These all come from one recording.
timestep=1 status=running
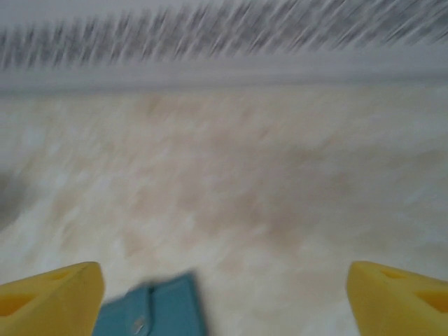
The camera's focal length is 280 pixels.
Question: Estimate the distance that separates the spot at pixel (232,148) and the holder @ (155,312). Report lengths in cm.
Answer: roughly 20.3 cm

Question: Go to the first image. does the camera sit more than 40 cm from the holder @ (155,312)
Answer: no

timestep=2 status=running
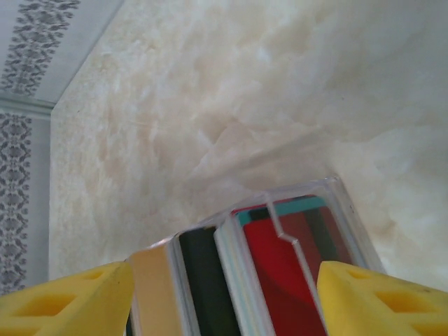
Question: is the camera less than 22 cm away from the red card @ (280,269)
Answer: yes

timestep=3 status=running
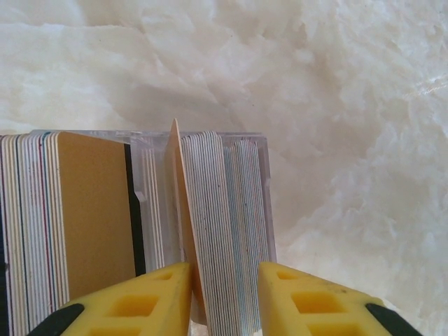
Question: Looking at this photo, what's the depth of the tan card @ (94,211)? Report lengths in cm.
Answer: roughly 8.8 cm

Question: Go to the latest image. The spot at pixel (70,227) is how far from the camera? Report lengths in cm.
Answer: roughly 7.9 cm

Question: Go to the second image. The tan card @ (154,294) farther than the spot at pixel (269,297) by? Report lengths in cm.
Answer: roughly 2.9 cm

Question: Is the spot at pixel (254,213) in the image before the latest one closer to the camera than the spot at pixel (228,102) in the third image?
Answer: yes

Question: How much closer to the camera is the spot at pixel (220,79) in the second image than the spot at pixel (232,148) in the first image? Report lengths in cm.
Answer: 12.0 cm

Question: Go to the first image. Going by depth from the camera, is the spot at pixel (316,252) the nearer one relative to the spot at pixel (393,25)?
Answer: yes

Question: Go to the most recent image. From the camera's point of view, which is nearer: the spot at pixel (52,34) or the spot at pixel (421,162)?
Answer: the spot at pixel (52,34)

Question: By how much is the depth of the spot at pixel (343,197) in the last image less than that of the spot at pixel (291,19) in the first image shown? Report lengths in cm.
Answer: 14.1 cm

